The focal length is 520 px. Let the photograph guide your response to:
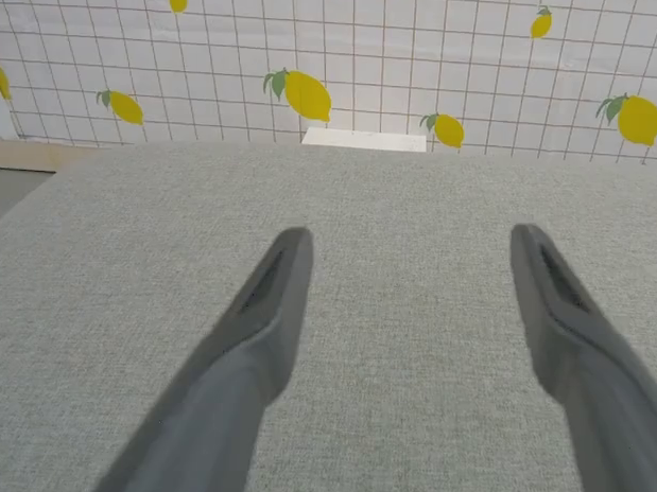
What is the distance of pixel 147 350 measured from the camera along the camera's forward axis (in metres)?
0.27

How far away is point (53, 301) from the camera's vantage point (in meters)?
0.30

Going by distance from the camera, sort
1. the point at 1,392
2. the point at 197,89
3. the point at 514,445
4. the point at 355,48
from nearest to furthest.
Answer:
the point at 514,445, the point at 1,392, the point at 355,48, the point at 197,89

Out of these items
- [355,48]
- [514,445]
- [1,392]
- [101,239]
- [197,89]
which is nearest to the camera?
[514,445]

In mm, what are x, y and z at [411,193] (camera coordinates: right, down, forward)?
(60, -39, 376)

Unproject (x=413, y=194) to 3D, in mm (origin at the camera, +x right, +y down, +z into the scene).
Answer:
(61, -38, 373)

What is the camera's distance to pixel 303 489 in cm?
20.4

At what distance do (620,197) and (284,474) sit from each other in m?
0.30

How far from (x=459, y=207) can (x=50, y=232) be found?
274 mm

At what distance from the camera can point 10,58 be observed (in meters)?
0.98

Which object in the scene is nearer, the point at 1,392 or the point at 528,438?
the point at 528,438

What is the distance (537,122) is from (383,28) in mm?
319

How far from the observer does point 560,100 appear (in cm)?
85.4

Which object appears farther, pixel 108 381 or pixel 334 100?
pixel 334 100

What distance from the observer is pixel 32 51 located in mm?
961

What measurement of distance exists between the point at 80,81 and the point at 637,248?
98.3 centimetres

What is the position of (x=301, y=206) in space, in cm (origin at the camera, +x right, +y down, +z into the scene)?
(-1.8, -2.9, 36.8)

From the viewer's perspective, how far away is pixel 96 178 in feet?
1.39

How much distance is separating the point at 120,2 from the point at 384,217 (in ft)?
2.51

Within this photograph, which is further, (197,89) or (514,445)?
(197,89)

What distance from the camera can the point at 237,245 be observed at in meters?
0.33

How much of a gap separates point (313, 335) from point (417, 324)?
52 mm

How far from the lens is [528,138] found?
90.6cm
